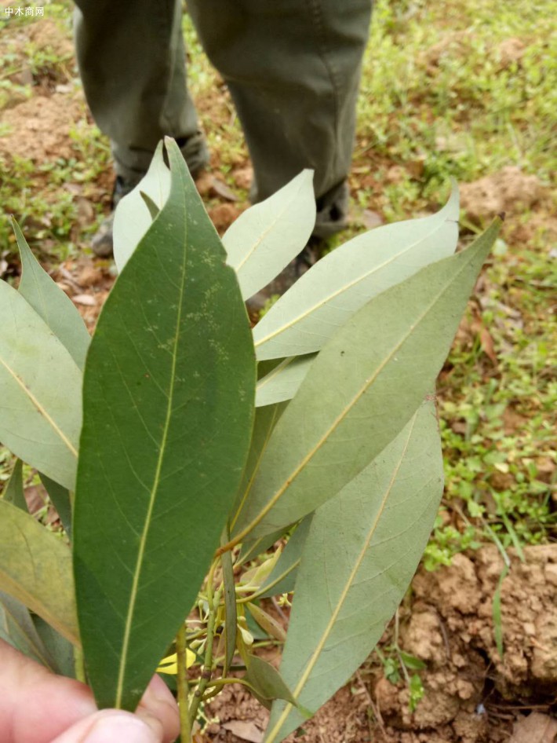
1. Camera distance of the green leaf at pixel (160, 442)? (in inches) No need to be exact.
8 inches
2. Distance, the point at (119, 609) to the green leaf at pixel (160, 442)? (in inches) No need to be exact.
2 inches
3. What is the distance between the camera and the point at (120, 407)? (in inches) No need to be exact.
8 inches
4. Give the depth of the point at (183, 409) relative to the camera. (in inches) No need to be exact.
8 inches
